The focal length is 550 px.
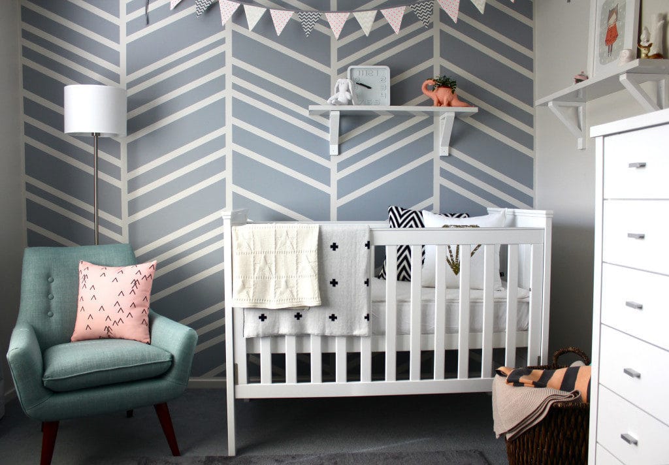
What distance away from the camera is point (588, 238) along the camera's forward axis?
7.71 ft

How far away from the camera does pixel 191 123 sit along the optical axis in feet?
8.78

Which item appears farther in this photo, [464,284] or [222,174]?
[222,174]

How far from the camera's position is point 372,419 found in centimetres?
233

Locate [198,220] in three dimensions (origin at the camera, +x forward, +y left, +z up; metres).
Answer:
(2.70, 0.66, 0.06)

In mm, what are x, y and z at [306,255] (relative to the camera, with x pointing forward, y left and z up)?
(1943, 100, -81)

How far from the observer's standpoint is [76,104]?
2.33 meters

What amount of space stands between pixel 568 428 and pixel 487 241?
2.25 feet

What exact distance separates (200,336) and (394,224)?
1.10m

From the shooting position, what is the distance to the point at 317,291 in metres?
1.94

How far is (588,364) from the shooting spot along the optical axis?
1998mm

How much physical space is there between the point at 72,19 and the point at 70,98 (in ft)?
1.79

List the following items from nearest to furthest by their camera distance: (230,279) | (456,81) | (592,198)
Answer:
(230,279), (592,198), (456,81)

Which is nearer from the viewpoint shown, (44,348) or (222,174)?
(44,348)

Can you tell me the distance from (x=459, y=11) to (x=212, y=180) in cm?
149

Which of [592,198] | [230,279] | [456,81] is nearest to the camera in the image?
[230,279]

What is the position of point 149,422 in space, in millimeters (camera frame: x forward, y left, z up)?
(2291, 766, -788)

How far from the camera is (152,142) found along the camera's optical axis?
2666 millimetres

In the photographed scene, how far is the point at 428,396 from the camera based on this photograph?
2.61 m

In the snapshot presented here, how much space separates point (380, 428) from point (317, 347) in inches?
19.7

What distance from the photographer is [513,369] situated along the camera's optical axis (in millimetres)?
1941

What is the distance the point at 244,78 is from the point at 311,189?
0.63m
